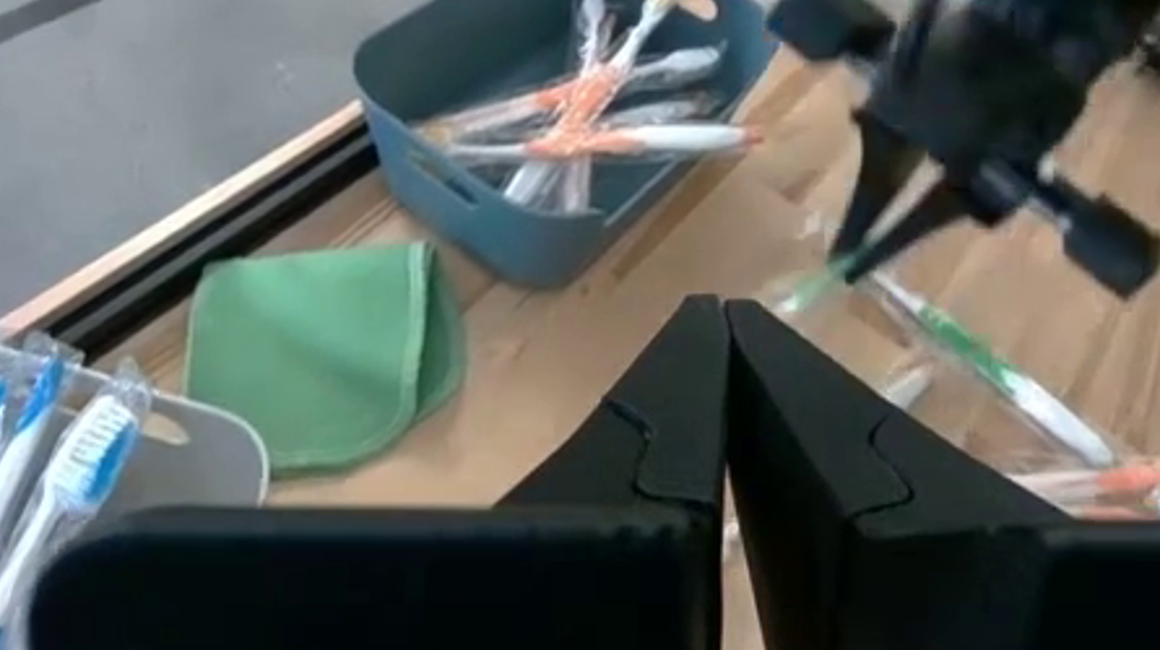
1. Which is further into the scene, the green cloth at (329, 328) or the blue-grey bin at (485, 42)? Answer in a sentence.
Depth comparison of the green cloth at (329, 328) and the blue-grey bin at (485, 42): the farther is the blue-grey bin.
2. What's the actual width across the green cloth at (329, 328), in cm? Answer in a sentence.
The physical width of the green cloth at (329, 328) comes out to 11.2 centimetres.
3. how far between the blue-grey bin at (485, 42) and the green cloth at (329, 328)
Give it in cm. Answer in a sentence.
The vector from the blue-grey bin at (485, 42) to the green cloth at (329, 328) has a length of 17.9 centimetres.
